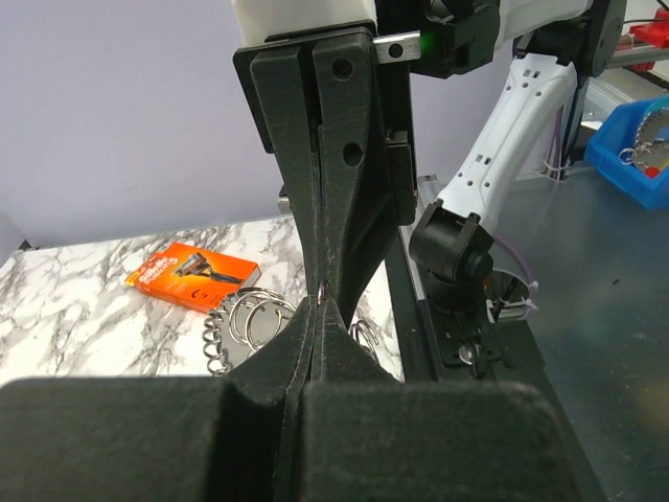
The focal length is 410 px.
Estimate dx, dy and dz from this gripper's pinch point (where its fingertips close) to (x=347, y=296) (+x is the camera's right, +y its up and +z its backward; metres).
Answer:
(0.011, 0.001, -0.028)

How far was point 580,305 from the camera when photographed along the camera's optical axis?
521 millimetres

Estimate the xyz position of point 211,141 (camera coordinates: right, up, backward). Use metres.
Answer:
(-0.216, 0.197, -0.703)

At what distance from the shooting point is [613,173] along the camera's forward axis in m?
0.657

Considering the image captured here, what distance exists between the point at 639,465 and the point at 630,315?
190 millimetres

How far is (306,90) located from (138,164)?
0.667 metres

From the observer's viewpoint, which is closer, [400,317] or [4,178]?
[400,317]

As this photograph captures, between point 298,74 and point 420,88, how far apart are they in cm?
57.7

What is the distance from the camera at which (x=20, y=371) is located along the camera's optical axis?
1.853 feet

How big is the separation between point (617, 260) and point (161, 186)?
756 mm

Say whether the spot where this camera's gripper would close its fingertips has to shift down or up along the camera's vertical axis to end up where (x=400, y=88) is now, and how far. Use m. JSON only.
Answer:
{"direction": "up", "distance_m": 0.096}

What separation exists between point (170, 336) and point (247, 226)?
0.250 m

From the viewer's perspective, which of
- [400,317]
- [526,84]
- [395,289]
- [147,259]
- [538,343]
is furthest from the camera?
[147,259]

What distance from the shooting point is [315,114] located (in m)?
0.171

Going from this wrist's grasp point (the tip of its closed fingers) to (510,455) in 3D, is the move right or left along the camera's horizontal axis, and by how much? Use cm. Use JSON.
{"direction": "right", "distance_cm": 1.9}

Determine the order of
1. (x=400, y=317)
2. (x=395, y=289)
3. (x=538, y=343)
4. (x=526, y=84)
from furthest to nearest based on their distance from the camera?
1. (x=395, y=289)
2. (x=400, y=317)
3. (x=538, y=343)
4. (x=526, y=84)

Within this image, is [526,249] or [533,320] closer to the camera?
[533,320]

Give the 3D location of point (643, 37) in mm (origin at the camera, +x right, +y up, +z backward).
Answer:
(833, 595, -1104)

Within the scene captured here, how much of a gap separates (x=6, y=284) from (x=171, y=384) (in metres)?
0.890

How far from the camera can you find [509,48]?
2.096 ft

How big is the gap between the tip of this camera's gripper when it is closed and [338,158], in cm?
6.2

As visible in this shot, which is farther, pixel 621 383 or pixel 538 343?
pixel 538 343

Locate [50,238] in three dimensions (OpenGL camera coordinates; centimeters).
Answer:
(-59.0, 3.5, -83.3)

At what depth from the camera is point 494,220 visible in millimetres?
450

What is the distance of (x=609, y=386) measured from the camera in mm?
439

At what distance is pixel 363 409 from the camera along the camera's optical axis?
32 mm

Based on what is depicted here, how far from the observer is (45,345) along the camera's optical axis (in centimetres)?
59.6
